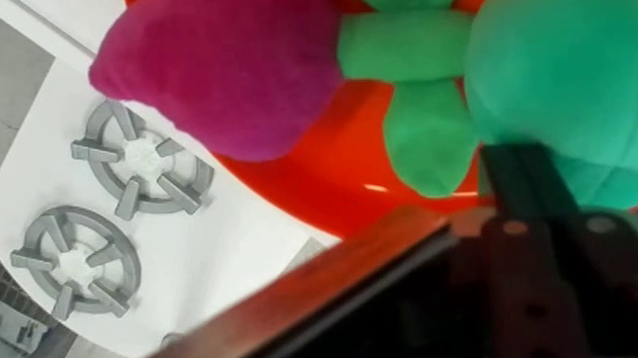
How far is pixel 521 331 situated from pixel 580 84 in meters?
0.077

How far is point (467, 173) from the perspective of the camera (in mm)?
225

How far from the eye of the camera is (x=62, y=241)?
32.04 inches

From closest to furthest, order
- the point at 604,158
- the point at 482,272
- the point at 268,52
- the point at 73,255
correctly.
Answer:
the point at 482,272, the point at 604,158, the point at 268,52, the point at 73,255

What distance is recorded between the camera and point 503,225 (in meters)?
0.129

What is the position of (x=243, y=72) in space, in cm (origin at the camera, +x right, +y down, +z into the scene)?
(-1.9, -2.8, 19.5)

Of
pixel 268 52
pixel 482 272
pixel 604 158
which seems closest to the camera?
pixel 482 272

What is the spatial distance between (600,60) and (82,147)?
661 millimetres

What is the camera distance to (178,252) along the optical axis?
2.595ft

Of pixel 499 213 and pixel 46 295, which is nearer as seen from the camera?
pixel 499 213

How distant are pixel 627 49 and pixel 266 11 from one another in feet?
0.303

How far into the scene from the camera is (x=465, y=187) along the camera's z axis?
0.229 meters

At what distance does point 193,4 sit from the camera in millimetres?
198

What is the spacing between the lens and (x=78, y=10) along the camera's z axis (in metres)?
0.254

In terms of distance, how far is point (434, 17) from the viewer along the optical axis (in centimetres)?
20.2

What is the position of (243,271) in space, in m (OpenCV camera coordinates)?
(-0.075, 0.093, 0.779)

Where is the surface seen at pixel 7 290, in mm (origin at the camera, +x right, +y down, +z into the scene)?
(-543, 193, 1387)

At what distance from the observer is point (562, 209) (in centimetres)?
13.3

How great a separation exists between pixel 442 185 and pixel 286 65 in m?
0.059

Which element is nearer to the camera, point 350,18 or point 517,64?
point 517,64

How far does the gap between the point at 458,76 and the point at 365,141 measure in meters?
0.043

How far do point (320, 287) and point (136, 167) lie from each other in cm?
65.7

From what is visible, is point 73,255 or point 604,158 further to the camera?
point 73,255
